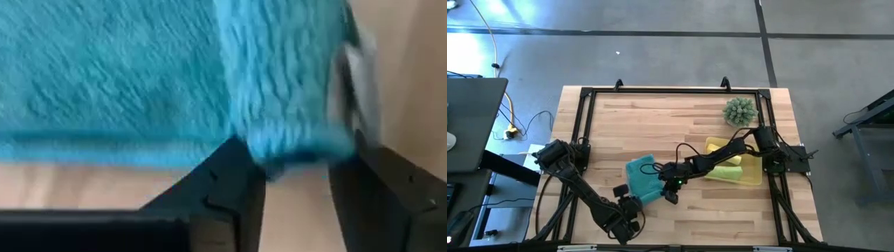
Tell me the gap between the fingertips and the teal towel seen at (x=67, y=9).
about 8.8 cm
